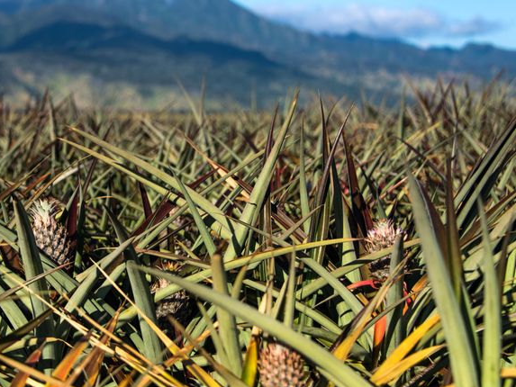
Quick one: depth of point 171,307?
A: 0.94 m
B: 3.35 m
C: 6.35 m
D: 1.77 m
D
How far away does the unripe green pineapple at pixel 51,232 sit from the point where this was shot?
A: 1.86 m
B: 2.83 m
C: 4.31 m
A
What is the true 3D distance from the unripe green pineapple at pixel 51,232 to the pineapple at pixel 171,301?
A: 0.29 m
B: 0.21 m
A
